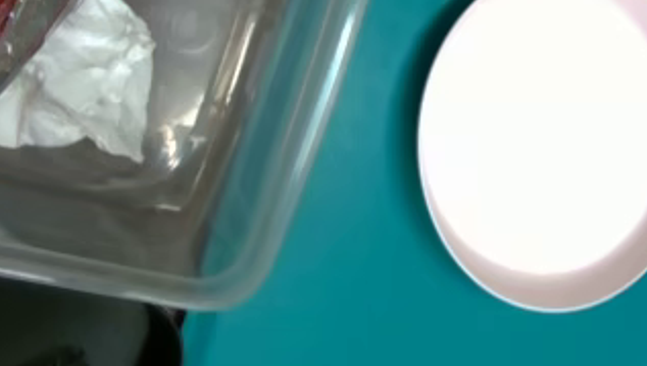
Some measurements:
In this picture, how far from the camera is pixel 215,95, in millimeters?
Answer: 308 mm
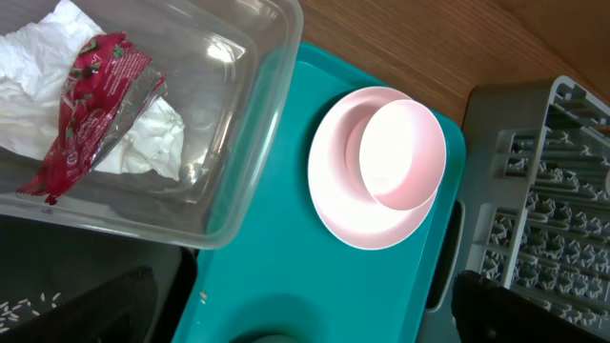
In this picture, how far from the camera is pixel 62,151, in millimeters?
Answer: 181 mm
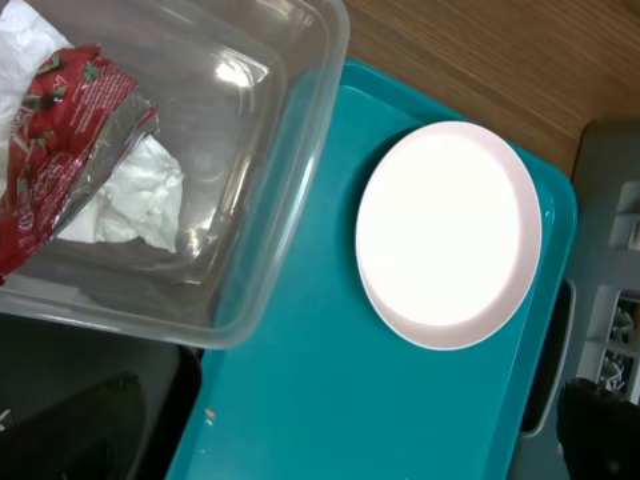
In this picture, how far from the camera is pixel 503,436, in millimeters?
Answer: 400 mm
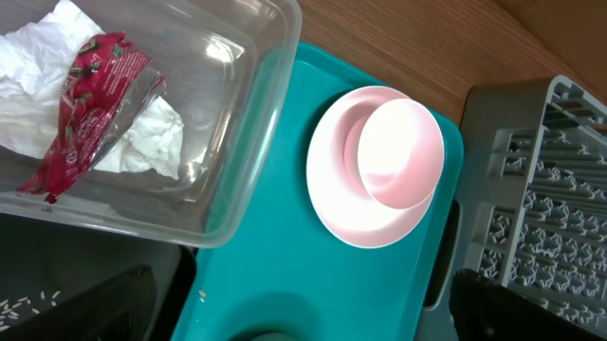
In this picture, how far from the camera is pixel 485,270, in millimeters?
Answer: 364 mm
